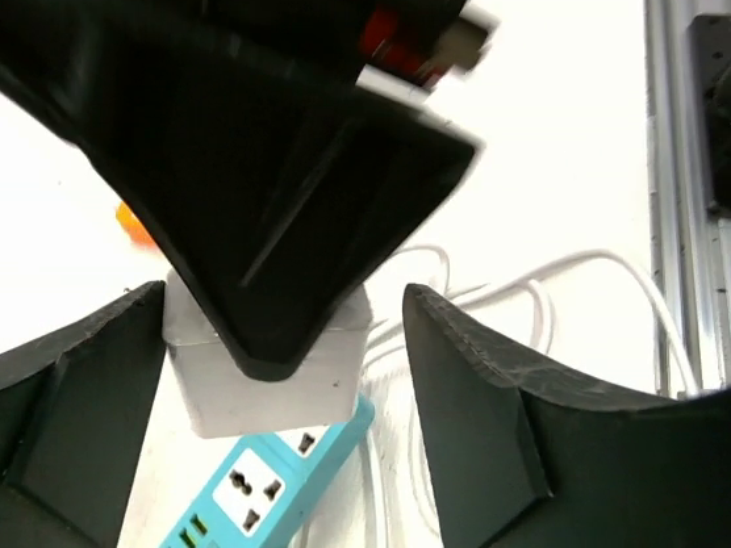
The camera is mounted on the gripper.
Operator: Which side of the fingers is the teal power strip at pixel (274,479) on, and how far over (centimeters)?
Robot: left 1
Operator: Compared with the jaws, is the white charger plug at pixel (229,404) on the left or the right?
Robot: left
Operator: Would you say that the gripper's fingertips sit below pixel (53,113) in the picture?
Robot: yes
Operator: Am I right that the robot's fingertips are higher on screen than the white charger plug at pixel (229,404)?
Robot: yes
